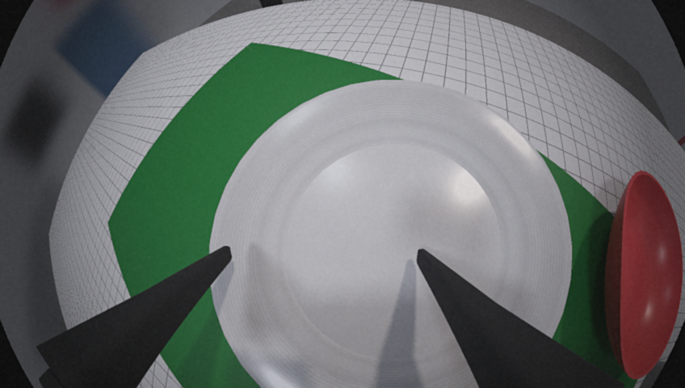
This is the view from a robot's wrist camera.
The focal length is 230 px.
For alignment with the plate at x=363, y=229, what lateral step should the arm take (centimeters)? 2.1 cm to the right
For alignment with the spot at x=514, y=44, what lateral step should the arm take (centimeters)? 20.3 cm to the right
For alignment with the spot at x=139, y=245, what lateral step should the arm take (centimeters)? 17.9 cm to the left
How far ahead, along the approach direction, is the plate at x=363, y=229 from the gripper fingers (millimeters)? 18 mm
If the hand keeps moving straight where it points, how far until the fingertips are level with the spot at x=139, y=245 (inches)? 1.6 in
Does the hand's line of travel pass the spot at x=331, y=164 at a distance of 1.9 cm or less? no
